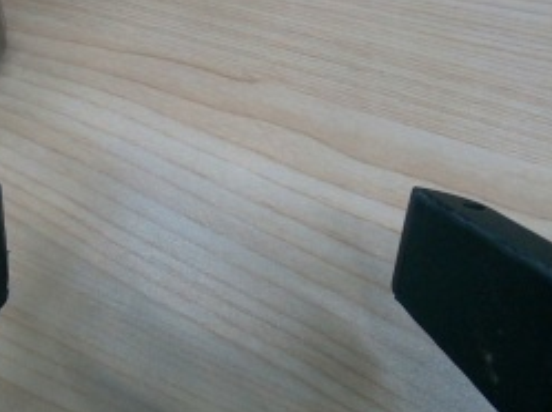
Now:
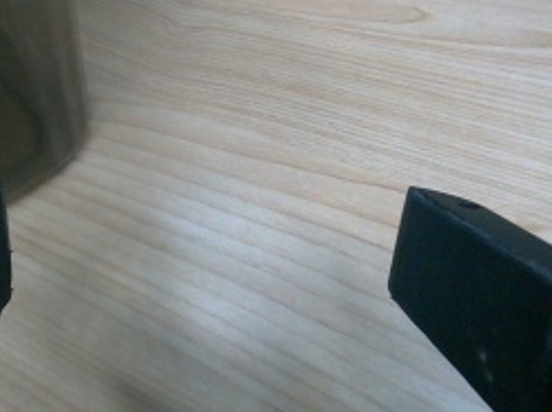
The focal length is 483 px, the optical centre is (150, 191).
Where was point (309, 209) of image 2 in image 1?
[76, 72]
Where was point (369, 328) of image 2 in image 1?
[91, 154]
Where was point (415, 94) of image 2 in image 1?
out of view
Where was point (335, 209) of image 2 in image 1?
[98, 72]
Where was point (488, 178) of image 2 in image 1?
[232, 47]
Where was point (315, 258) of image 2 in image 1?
[68, 106]
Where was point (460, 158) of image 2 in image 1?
[215, 33]
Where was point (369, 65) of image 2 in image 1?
out of view
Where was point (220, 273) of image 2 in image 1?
out of view
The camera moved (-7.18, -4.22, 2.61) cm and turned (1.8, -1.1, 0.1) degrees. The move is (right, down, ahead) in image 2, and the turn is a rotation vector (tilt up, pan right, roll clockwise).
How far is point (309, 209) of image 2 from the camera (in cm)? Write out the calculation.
In image 1: (76, 72)
Lens distortion: small
Without the rotation = (76, 72) rotated by (-1.8, 1.1, -0.1) degrees = (86, 88)
Disparity in x = 86 - 309 = -223 px
Pixels from centre = 86 - 150 = -64 px
Depth = (focal length · move right - pixels from centre · move ahead) / disparity = (483 · (-7.18) - (-64) · 2.61) / (-223) = (-3467.94 - (-167.04)) / (-223) = -3300.9 / (-223) = 14.8 cm
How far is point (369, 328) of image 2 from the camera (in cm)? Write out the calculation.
In image 1: (91, 154)
Lens distortion: small
Without the rotation = (91, 154) rotated by (-1.8, 1.1, -0.1) degrees = (100, 169)
Disparity in x = 100 - 369 = -269 px
Pixels from centre = 100 - 150 = -50 px
Depth = (focal length · move right - pixels from centre · move ahead) / disparity = (483 · (-7.18) - (-50) · 2.61) / (-269) = (-3467.94 - (-130.5)) / (-269) = -3337.44 / (-269) = 12.4 cm
